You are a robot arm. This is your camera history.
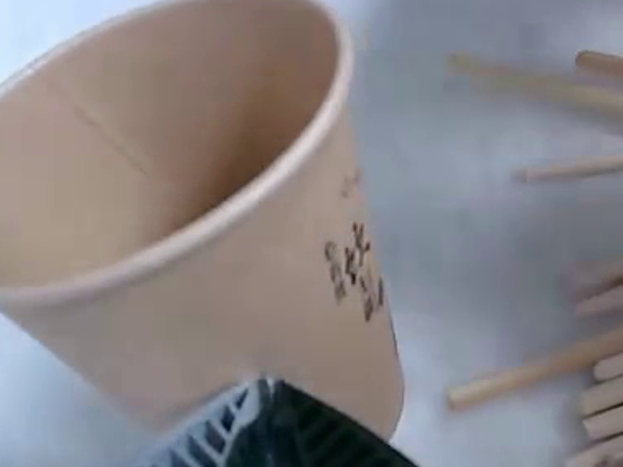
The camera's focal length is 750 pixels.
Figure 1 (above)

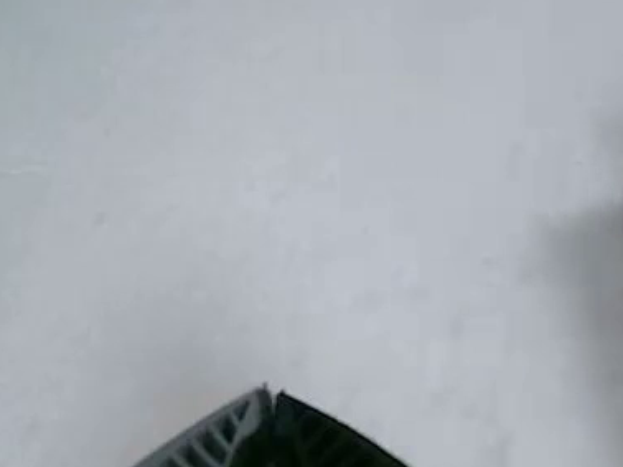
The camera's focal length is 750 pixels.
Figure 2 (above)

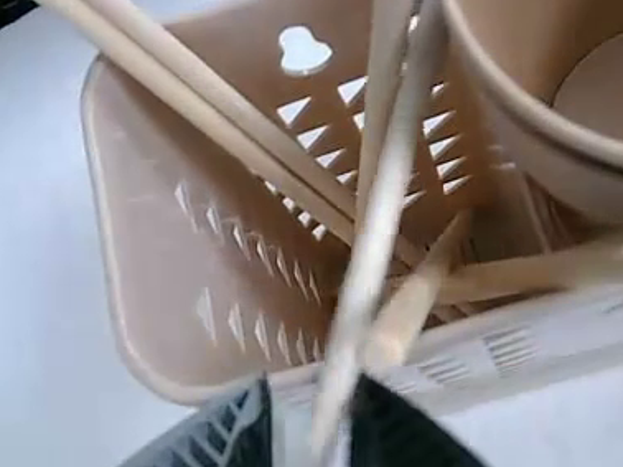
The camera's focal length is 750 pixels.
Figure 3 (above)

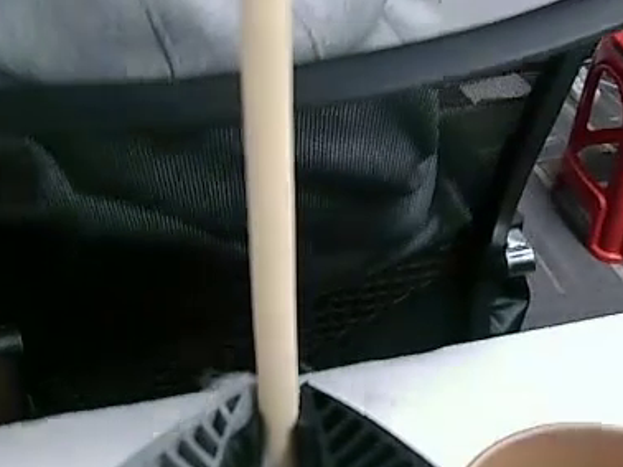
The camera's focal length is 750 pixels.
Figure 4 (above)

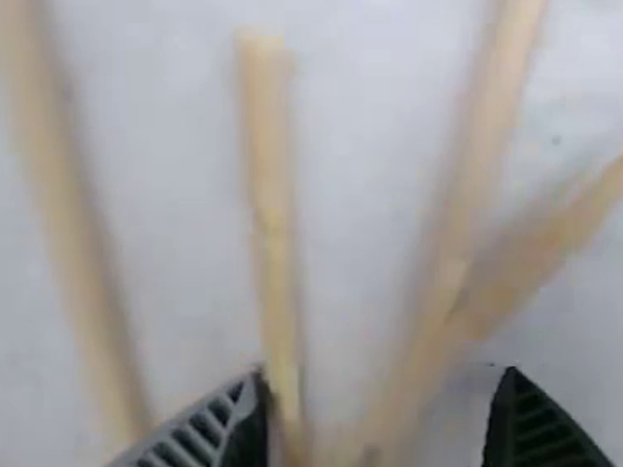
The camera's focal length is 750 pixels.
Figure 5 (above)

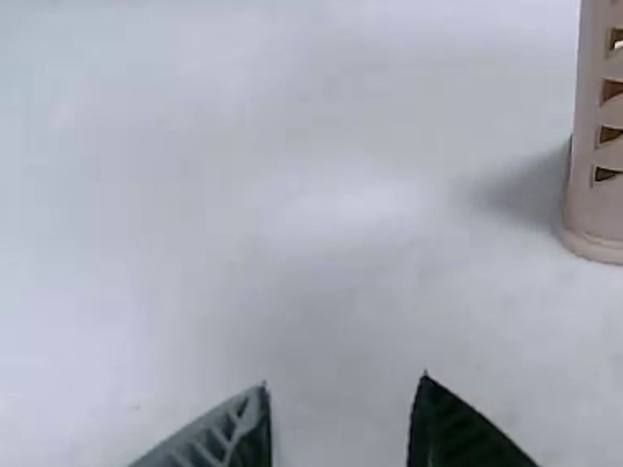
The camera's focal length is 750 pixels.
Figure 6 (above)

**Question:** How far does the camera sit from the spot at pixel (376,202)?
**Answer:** Approximately 0.24 m.

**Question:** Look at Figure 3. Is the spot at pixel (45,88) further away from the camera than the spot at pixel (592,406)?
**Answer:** Yes.

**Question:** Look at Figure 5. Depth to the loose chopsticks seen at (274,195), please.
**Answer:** Approximately 0.11 m.

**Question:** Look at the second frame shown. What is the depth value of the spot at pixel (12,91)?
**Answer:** Approximately 0.29 m.

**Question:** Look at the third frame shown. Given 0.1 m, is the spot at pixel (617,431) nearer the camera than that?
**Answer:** No.

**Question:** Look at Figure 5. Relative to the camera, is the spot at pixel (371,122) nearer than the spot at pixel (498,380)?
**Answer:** Yes.

